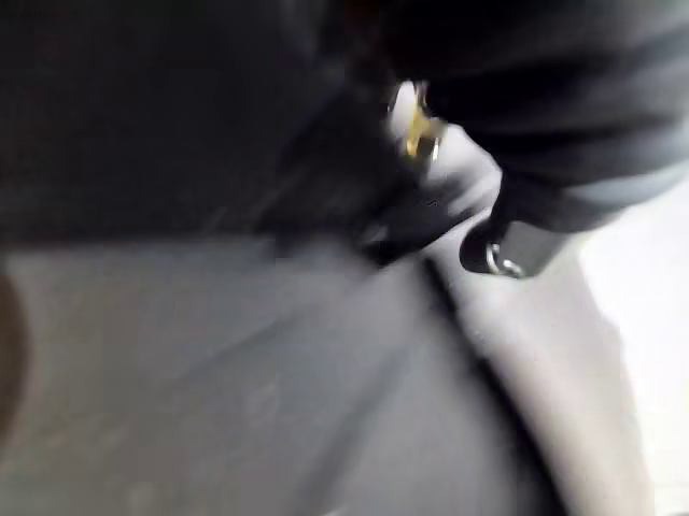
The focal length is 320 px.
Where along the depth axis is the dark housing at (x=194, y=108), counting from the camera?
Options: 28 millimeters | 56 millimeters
56 millimeters
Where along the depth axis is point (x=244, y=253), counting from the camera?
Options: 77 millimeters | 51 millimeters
77 millimeters
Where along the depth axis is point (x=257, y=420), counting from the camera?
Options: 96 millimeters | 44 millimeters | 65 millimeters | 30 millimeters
65 millimeters
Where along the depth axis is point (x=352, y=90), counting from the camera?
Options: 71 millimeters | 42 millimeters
71 millimeters
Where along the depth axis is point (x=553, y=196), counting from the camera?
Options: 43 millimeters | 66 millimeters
66 millimeters
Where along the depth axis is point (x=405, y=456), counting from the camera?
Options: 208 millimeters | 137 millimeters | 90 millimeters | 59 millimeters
90 millimeters
